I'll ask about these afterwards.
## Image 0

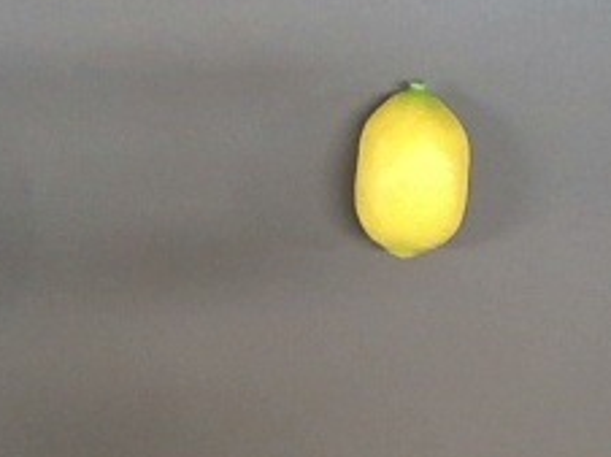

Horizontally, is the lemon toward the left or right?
right
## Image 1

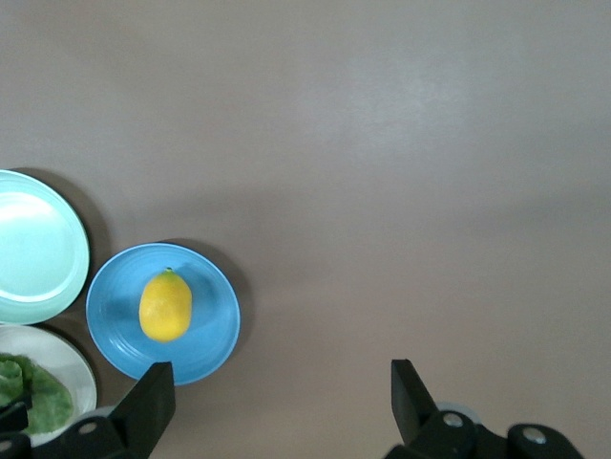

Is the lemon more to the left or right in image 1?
left
